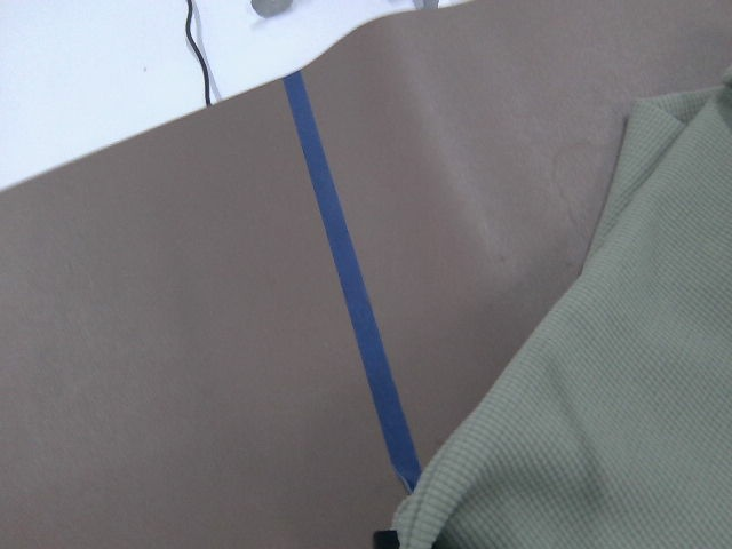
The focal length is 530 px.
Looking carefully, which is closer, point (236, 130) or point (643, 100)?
point (643, 100)

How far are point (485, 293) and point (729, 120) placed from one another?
123 millimetres

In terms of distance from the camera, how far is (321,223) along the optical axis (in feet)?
0.771

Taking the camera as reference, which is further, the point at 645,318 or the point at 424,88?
the point at 424,88

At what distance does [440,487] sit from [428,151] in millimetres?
144

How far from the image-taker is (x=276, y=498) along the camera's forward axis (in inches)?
7.82

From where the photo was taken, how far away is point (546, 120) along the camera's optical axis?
23.1cm

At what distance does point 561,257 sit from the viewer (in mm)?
209

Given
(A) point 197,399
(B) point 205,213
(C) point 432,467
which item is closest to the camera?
(C) point 432,467

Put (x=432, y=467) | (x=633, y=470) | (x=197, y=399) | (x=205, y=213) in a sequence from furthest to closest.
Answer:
1. (x=205, y=213)
2. (x=197, y=399)
3. (x=633, y=470)
4. (x=432, y=467)

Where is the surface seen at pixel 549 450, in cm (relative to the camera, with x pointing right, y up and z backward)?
(5.9, -5.6, -17.2)

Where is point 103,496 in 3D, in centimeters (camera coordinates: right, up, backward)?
(-10.5, -8.8, -21.2)

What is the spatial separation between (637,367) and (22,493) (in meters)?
0.248

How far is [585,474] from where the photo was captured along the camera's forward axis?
17.5 centimetres

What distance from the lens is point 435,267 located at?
218 millimetres

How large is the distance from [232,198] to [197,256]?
1.25 inches

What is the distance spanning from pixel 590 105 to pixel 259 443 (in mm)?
198

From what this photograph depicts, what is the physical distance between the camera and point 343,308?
8.64 inches

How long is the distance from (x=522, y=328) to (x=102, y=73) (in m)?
0.413

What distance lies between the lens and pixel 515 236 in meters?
0.216

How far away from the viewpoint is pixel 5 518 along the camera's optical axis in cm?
21.7

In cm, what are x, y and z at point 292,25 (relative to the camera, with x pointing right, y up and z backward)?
(-5.9, 19.9, -42.0)

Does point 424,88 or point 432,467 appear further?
point 424,88
